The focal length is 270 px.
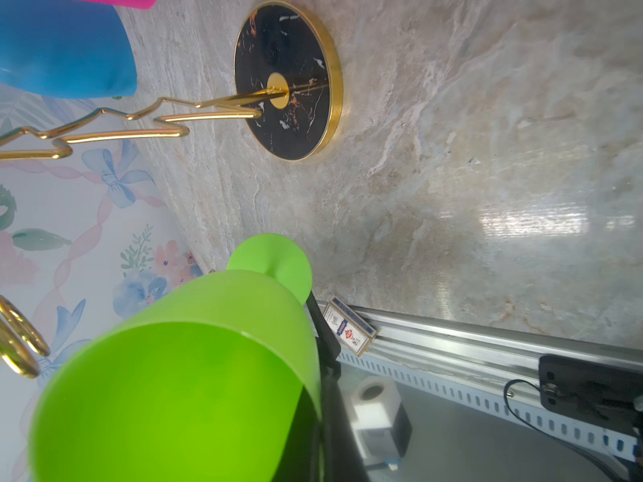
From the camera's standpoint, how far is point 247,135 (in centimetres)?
41.5

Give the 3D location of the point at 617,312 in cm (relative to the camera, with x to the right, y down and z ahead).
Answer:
(25.7, 5.8, 23.2)

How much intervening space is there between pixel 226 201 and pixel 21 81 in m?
0.33

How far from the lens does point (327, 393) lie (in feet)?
0.28

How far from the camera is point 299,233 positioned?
0.45 meters

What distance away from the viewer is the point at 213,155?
19.38 inches

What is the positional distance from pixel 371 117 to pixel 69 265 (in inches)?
28.46

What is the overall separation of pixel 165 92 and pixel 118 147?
0.31 metres

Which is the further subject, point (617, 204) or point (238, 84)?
point (238, 84)

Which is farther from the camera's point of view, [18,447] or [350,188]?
[18,447]

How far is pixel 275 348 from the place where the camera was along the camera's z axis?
75 millimetres

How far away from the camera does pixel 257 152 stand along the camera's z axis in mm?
418

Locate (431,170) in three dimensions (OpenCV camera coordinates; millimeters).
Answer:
(112, -67, 274)

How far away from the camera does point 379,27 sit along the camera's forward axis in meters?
0.24

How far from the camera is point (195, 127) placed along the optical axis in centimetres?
48.7

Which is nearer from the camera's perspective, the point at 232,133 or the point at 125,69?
the point at 125,69

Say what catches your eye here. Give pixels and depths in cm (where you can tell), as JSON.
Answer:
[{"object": "card box", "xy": [349, 325], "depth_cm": 44.0}, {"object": "green wine glass", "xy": [184, 375]}]

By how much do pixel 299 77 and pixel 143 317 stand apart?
0.937 ft
